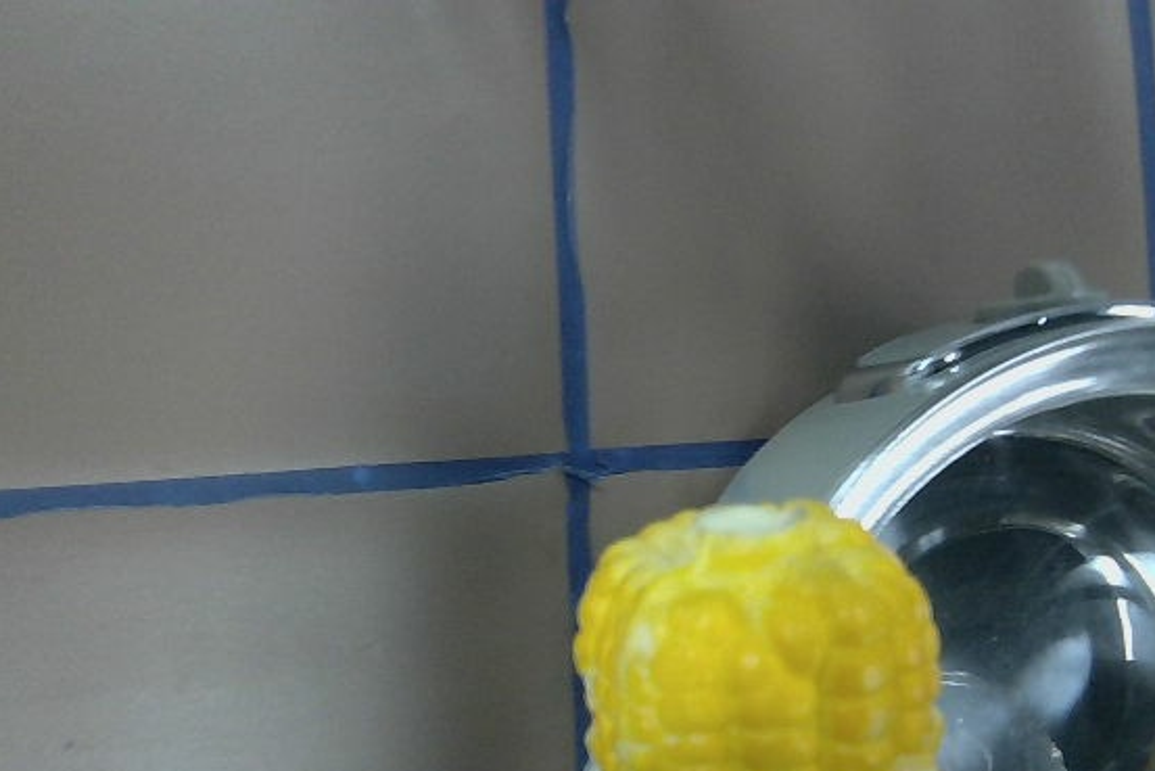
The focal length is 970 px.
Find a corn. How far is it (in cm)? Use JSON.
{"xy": [757, 646], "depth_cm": 11.9}
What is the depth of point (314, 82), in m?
0.353
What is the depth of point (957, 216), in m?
0.388
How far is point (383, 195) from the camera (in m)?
0.357
